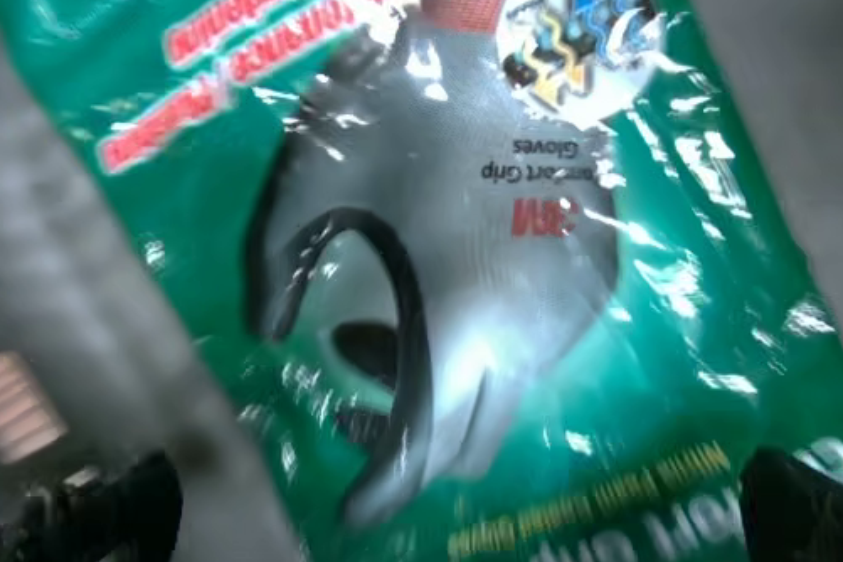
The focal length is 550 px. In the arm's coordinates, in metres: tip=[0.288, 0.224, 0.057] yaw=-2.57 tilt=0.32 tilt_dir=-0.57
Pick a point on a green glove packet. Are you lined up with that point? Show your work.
Green glove packet: at (562, 273)
Going straight down, the gripper lands at: (475, 423)
Offset right in the picture ≈ 0.018 m
Offset up in the picture ≈ 0.034 m
Picture right, in the arm's axes = (cos(yaw), sin(yaw)) = (cos(-2.57), sin(-2.57)) = (-0.841, -0.541)
Picture up, in the arm's axes = (-sin(yaw), cos(yaw)) = (0.541, -0.841)
Move = offset right × picture right + offset up × picture up = 0.018 × (-0.841, -0.541) + 0.034 × (0.541, -0.841) = (0.003, -0.038) m
Target = tip + move = (0.288, 0.224) + (0.003, -0.038) = (0.291, 0.186) m
Length of the move = √(0.003² + (-0.038)²) = 0.038 m
Lined up (within 0.02 m)? 0.038 ≥ 0.02, so no
